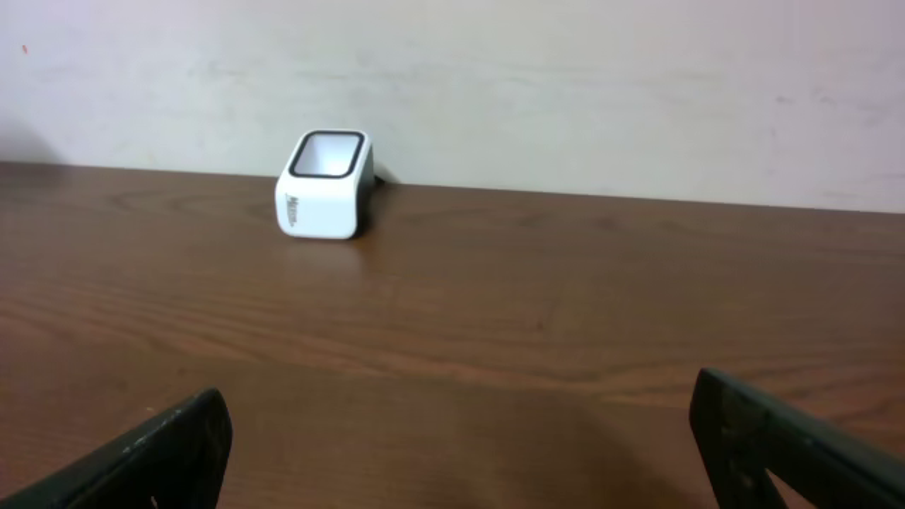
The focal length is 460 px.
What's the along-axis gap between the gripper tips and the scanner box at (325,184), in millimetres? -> 384 millimetres.
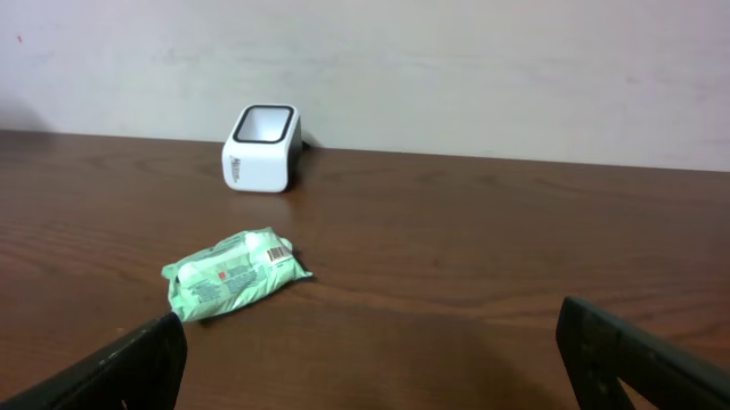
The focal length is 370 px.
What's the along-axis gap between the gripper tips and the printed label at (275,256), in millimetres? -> 211 millimetres.
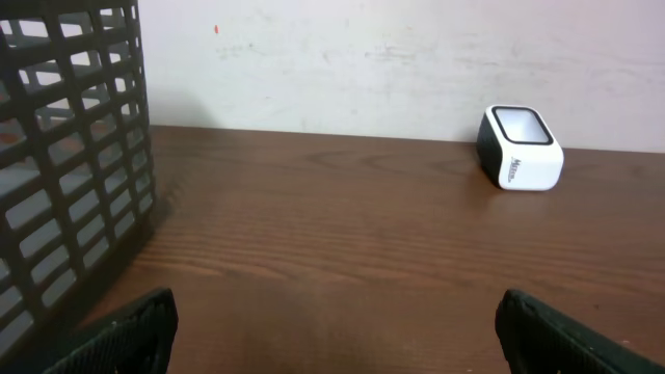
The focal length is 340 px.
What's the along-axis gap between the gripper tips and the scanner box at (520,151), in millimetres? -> 360 millimetres.
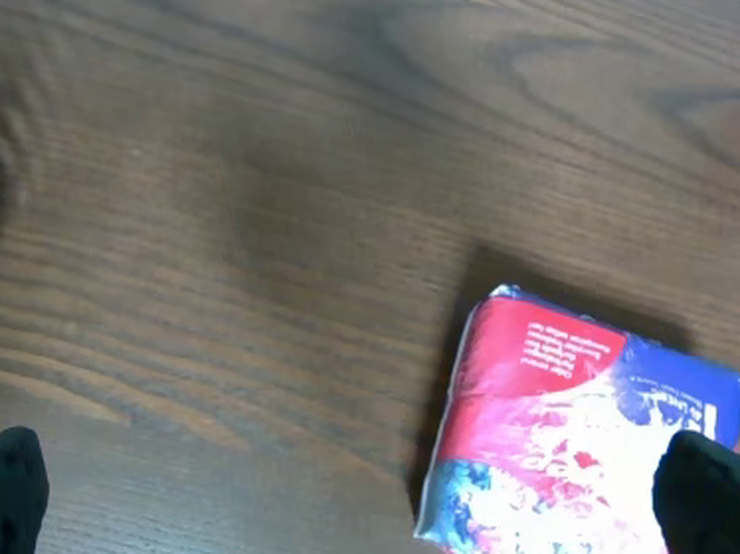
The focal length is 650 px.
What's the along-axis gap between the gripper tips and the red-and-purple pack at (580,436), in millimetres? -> 140 millimetres.
